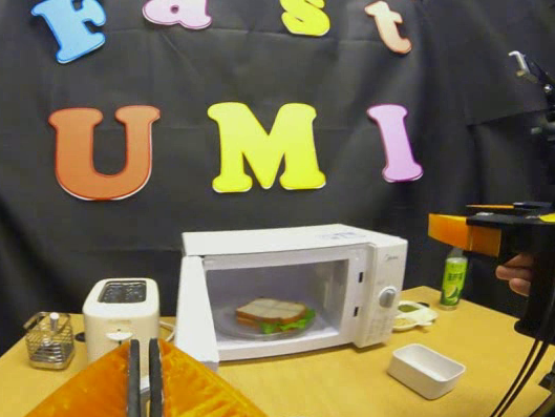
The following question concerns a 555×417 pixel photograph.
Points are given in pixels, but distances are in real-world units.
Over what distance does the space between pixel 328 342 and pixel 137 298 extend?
1.190ft

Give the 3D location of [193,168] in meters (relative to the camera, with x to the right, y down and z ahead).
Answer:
(-0.222, -0.122, 0.873)

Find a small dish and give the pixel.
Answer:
(410, 313)

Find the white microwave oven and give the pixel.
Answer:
[322, 256]

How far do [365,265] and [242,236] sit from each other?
24.9 centimetres

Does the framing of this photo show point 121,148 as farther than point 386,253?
Yes

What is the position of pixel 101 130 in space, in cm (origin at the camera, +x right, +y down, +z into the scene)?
(-45.7, -24.0, 77.9)

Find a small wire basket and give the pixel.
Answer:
(51, 339)

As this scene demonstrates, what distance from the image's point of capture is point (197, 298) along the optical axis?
0.29 meters

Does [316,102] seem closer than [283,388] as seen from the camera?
No

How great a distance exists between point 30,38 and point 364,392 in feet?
4.13

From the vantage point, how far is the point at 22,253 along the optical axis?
0.70 metres

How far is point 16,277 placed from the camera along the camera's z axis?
2.262 ft

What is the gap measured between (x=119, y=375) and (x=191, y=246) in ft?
1.53

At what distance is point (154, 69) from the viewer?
838mm

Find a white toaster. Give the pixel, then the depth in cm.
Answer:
(120, 317), 41.4 cm

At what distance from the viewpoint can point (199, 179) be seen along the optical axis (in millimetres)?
879

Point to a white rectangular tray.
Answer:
(425, 367)

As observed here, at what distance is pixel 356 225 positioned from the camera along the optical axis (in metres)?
1.01

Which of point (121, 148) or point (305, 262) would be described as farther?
point (121, 148)

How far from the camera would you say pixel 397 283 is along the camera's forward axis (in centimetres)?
58.7

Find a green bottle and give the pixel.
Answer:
[454,278]

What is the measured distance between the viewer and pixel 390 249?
57.2cm
